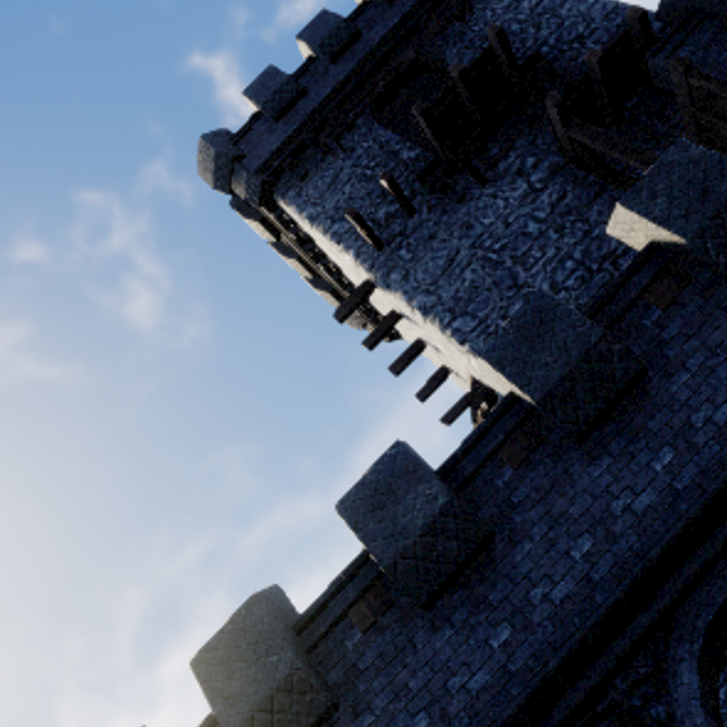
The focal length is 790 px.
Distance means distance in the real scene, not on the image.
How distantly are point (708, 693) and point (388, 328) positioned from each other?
13.5m

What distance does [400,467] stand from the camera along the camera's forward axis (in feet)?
37.4

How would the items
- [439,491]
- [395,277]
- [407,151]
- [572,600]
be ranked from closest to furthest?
[572,600] < [439,491] < [395,277] < [407,151]

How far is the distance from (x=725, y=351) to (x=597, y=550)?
306 centimetres

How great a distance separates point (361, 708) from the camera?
1089cm

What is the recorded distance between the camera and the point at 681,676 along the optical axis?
9877 mm

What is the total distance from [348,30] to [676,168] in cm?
1498

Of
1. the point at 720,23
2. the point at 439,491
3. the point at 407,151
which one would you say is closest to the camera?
the point at 439,491

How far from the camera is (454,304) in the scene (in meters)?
18.8

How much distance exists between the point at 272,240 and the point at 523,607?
18.4 meters

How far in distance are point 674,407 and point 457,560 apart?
3.42 m

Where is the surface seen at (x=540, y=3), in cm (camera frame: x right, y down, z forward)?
(497, -1017, 2141)

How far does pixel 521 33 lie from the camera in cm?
2129

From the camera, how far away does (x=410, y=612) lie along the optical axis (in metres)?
11.1

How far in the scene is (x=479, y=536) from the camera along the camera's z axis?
10779mm

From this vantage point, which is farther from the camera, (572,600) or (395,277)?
(395,277)

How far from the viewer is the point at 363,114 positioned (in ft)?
74.2

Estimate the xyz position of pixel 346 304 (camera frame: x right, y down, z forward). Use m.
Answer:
(-0.49, -1.71, 21.08)

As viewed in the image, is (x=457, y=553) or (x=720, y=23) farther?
(x=720, y=23)

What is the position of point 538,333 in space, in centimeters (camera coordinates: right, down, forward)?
(242, -50, 1127)

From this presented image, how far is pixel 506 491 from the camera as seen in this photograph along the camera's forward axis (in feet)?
36.6

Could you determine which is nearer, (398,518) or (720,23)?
(398,518)

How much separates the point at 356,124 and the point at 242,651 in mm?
15913
